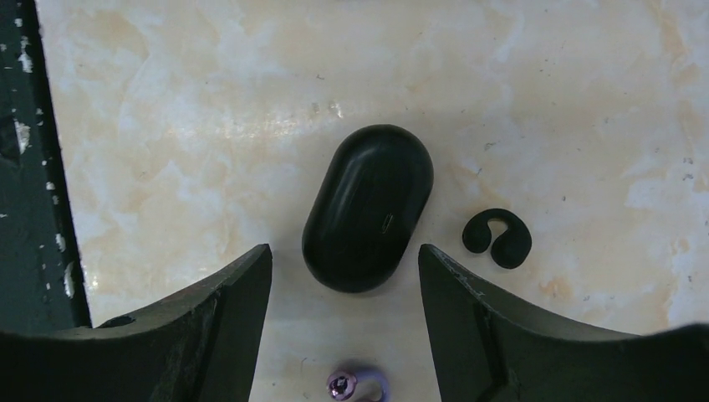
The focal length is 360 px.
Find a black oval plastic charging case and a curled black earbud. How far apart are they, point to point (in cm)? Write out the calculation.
Black oval plastic charging case: at (375, 188), depth ≈ 13.4 cm
Curled black earbud: at (512, 243), depth ≈ 14.7 cm
Difference in the image plane ≈ 6.1 cm
Depth difference = 14.7 - 13.4 = 1.3 cm
Straight-line distance = sqrt(difference in the image plane^2 + depth difference^2) = sqrt(6.1^2 + 1.3^2) = 6.2 cm
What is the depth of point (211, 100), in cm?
14.6
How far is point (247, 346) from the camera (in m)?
0.11
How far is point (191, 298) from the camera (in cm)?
9.0
